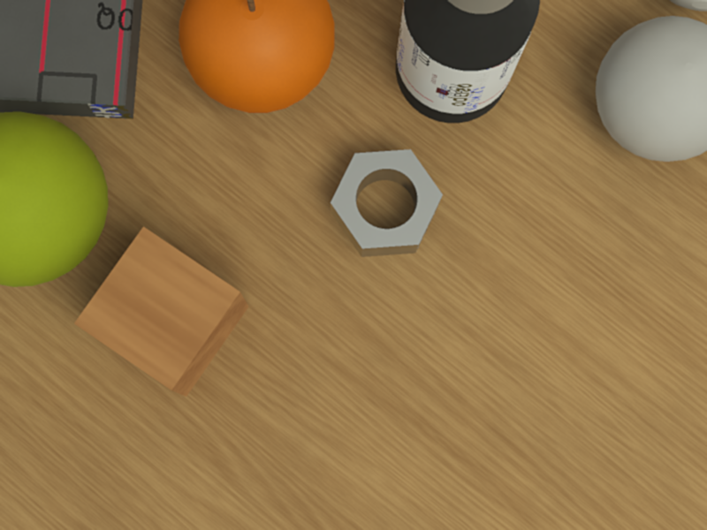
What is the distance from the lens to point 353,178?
48.5 cm

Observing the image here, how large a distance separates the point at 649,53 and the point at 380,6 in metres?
0.119

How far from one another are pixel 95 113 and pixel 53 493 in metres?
0.154

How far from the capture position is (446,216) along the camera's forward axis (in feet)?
1.653

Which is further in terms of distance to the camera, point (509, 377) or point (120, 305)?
point (509, 377)

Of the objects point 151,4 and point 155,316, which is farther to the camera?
point 151,4

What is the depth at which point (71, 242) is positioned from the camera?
45.2 cm

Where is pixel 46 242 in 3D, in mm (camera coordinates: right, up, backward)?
(-111, 8, -445)

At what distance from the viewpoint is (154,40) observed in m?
0.514

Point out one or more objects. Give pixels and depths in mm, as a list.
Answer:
- ball [657, 89]: 458 mm

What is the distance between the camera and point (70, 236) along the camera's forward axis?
45.1cm

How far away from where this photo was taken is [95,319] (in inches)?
17.77

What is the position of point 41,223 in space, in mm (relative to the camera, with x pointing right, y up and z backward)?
(-112, 15, -441)

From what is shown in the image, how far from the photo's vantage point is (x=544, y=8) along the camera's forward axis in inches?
20.41

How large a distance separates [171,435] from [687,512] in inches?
8.15

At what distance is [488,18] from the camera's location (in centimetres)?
41.5

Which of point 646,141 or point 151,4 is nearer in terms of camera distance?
point 646,141

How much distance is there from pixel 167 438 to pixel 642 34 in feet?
0.796
